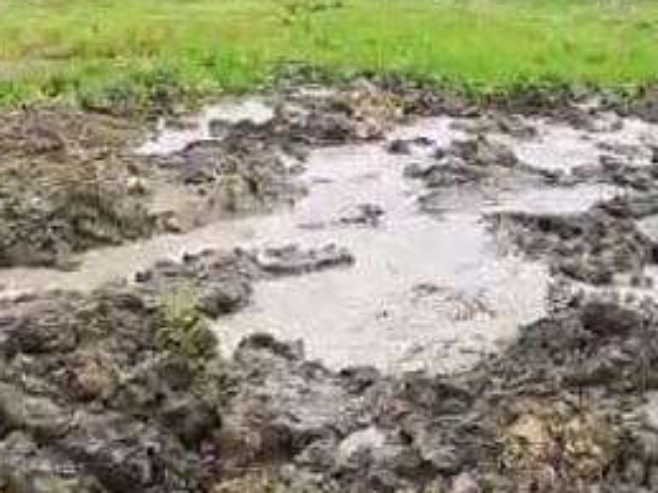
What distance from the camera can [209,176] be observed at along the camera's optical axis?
15.2m

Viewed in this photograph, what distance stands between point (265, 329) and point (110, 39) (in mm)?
10117

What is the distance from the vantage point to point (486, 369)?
10.4m

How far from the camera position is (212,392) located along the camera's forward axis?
9.82 metres

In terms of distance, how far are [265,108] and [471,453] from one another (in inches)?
381

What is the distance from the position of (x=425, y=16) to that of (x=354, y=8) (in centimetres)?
117

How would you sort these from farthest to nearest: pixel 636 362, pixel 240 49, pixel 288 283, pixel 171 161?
pixel 240 49 > pixel 171 161 > pixel 288 283 > pixel 636 362

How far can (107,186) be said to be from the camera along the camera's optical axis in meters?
14.1

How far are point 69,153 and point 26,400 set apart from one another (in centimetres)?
639

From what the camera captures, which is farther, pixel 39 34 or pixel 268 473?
pixel 39 34

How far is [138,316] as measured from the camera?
11.0 meters

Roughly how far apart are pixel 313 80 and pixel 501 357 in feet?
30.4

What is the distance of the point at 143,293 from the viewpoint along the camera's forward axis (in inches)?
464

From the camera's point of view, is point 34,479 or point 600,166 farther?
point 600,166

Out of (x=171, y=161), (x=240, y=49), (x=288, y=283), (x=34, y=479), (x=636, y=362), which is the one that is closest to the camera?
(x=34, y=479)

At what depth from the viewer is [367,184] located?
15.7 m

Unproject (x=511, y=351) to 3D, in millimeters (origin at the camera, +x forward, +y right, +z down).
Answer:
(10749, 978, 564)

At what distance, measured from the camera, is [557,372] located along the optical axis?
10.3 m

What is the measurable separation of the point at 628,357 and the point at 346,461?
2.06 metres

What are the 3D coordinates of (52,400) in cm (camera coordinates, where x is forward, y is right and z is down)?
(977, -133, 74)

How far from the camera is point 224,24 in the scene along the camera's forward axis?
23.0 m

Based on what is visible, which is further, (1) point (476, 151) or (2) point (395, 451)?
(1) point (476, 151)

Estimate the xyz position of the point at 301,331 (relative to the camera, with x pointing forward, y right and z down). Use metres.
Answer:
(11.65, -0.16, 0.49)
